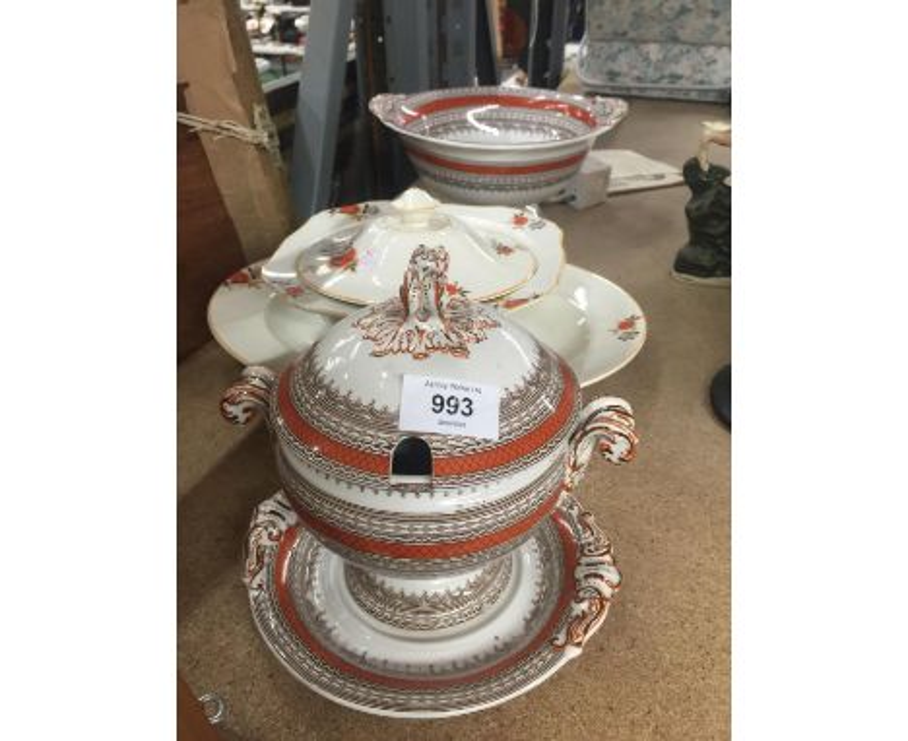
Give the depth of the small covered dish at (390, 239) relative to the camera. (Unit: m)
0.776
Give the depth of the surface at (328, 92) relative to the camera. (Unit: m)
0.979
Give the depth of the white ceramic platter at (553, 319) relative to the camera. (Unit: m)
0.860
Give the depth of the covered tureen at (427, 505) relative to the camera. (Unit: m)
0.555
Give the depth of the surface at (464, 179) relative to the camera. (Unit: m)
0.979
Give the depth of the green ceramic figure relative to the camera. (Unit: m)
1.114
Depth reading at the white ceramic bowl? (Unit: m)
1.107
